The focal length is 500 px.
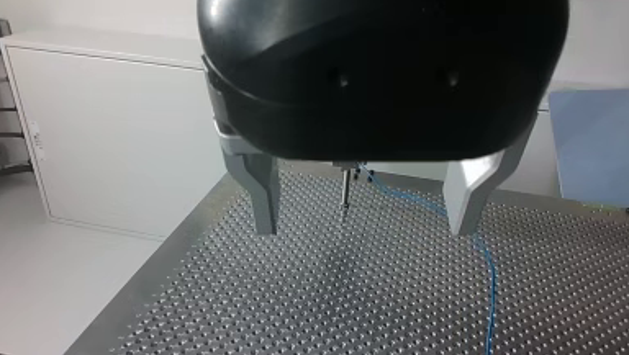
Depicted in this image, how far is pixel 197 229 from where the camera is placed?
0.819 metres

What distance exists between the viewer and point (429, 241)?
2.698ft

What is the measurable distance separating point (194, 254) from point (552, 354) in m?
0.516

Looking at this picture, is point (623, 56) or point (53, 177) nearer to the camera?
point (623, 56)

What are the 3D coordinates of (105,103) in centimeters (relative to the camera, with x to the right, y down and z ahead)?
(-68.9, -24.2, 168.0)

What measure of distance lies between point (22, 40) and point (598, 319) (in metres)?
1.802

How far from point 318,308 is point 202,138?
1091mm

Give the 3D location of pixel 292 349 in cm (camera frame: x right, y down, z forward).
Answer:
(-2.7, 21.1, 60.3)

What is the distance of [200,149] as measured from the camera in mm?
1668

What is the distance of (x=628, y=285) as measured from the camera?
2.433ft

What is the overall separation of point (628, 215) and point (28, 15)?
6.495 ft

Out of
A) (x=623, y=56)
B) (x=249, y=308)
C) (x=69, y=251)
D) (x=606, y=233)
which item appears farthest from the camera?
(x=69, y=251)

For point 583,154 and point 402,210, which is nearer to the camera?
point 402,210

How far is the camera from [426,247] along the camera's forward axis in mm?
806

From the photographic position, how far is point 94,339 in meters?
0.603

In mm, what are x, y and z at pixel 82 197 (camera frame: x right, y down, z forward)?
(-871, 75, 1900)

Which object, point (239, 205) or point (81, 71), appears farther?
point (81, 71)

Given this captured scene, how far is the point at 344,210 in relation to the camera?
2.946ft

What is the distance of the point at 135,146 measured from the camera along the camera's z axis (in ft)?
5.679

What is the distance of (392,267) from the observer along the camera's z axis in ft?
2.477

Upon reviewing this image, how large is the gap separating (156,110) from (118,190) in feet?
1.276

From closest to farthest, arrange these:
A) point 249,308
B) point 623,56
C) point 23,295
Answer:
point 249,308 → point 623,56 → point 23,295

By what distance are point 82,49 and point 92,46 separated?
0.036m
